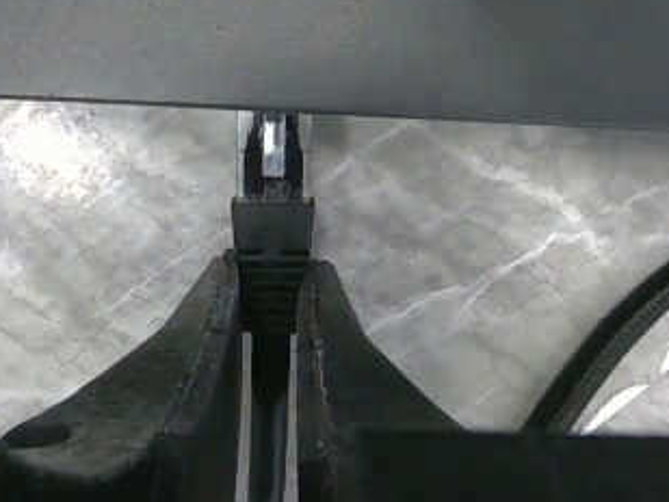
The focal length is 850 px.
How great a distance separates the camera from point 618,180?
154 millimetres

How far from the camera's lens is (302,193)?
139 mm

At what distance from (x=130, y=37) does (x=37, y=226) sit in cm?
4.7

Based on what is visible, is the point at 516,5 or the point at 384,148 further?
the point at 384,148

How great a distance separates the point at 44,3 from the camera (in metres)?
0.118

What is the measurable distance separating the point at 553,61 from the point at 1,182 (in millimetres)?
96

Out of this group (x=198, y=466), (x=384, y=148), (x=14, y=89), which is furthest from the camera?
(x=384, y=148)

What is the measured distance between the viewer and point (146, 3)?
118 mm

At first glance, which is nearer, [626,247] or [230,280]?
[230,280]

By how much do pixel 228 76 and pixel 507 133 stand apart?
0.181 feet

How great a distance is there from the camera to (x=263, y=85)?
12.2 cm

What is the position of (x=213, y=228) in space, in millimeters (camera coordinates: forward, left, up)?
(152, 22, 4)

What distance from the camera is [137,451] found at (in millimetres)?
69

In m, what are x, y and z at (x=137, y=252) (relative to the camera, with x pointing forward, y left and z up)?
(0.152, 0.035, 0.000)

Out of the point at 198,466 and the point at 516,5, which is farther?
the point at 516,5

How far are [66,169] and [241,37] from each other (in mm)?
47

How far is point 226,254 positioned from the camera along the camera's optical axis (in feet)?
0.468

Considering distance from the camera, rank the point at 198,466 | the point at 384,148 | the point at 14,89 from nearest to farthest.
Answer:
the point at 198,466, the point at 14,89, the point at 384,148

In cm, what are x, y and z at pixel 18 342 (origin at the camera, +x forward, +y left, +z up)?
(15.5, 5.8, -1.7)

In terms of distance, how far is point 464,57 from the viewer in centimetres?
12.2

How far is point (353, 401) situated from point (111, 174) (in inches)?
3.16

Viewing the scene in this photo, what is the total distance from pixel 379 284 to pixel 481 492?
0.122m

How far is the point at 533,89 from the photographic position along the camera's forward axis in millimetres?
124
